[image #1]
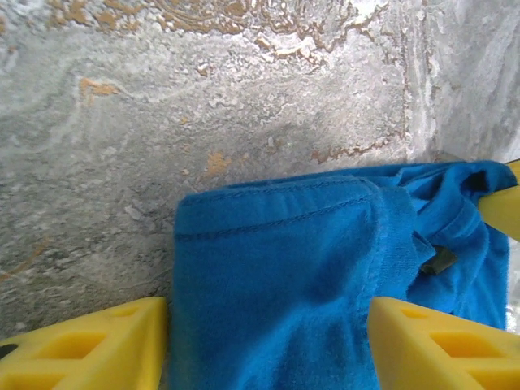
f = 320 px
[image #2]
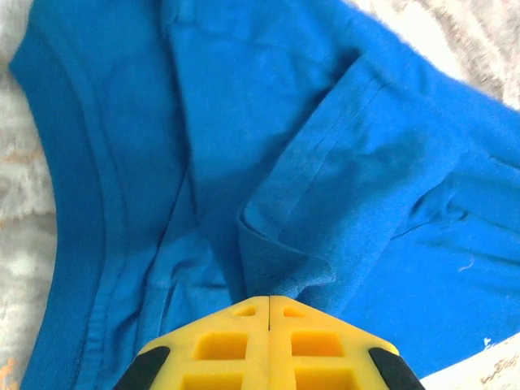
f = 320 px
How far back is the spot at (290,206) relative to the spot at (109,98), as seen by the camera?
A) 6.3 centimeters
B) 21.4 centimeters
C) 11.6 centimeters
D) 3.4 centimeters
D)
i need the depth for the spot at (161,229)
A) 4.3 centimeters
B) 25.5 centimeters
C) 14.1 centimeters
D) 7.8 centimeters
C)
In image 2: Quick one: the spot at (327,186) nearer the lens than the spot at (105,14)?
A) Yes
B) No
B)
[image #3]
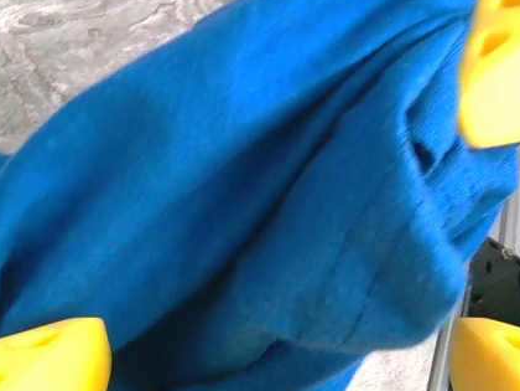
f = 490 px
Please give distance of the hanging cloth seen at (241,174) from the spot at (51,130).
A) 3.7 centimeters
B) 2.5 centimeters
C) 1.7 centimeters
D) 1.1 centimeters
A)
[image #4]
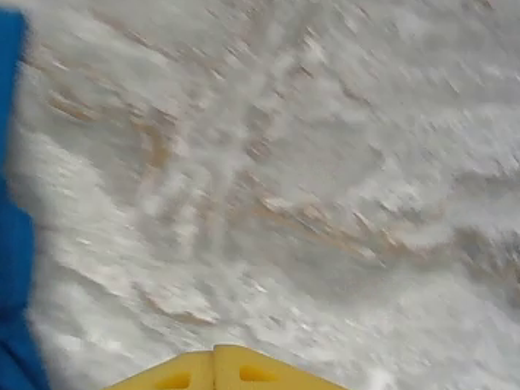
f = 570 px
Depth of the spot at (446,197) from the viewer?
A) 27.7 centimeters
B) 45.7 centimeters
A)
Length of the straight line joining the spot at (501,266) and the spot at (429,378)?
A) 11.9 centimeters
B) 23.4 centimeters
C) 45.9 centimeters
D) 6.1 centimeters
D)
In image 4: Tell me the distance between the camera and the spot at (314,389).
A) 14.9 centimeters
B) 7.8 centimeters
B)
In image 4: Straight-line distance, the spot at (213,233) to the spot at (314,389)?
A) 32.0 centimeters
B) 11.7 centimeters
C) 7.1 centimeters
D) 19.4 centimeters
D)
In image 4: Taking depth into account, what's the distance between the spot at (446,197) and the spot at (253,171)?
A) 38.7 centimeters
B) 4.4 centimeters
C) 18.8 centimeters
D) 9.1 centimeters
D)
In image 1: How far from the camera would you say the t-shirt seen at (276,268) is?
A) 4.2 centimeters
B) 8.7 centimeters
B)
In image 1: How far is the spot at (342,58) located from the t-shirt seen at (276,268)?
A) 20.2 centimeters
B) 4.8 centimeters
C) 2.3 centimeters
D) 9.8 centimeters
D)
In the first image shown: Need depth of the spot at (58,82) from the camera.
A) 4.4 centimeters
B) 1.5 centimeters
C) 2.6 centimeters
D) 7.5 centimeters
D)
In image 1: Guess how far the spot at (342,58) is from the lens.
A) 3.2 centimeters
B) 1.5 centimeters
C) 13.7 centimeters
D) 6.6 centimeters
C)
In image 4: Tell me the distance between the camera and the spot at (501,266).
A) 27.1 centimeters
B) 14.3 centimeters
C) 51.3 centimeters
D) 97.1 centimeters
A)
